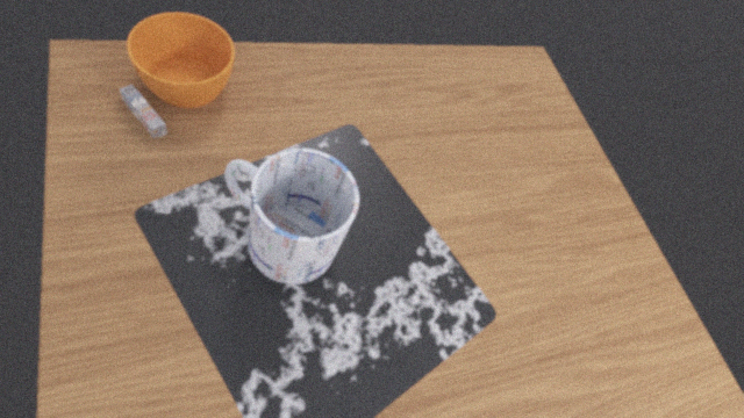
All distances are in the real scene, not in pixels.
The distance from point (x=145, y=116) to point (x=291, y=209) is 19.2 cm.
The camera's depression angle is 58°.
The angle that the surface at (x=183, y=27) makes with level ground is 80°.
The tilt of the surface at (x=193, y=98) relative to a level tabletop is 73°.
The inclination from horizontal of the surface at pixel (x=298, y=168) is 90°.
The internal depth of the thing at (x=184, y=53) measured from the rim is 5.6 cm.
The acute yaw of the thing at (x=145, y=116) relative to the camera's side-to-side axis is 47°.
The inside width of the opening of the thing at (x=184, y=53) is 10.8 cm.
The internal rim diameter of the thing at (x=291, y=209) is 9.0 cm.
